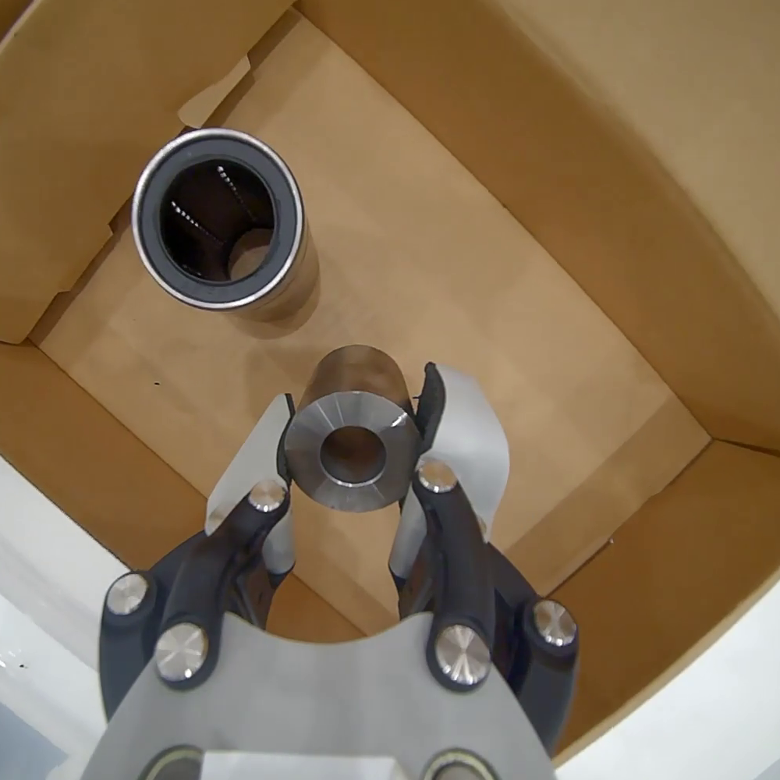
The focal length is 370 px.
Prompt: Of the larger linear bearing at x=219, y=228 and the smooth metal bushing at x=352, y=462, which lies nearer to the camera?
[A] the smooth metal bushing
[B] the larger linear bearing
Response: [A]

